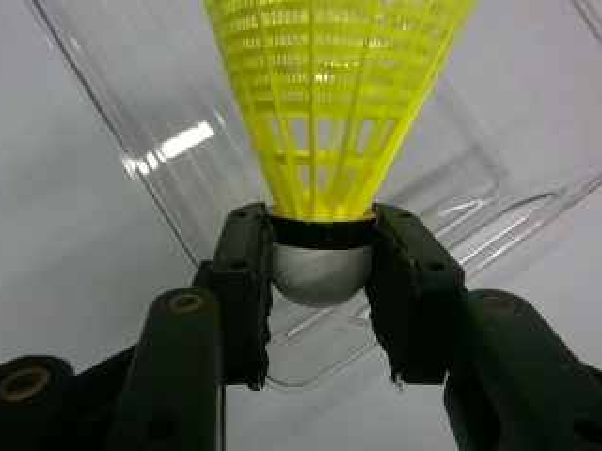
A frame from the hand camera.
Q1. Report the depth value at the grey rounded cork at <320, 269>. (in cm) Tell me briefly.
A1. The camera is 9.3 cm from the grey rounded cork at <320, 269>.

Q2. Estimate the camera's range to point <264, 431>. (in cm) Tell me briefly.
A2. Point <264, 431> sits about 18.1 cm away.

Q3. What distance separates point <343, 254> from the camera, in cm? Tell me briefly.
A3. It's about 9.3 cm away.

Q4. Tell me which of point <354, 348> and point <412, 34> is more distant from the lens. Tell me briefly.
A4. Point <354, 348> is deeper.

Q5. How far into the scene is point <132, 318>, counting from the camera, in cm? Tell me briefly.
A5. I'd estimate 17.8 cm.

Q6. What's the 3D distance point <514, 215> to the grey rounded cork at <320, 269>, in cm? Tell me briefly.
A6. I'd say 16.1 cm.

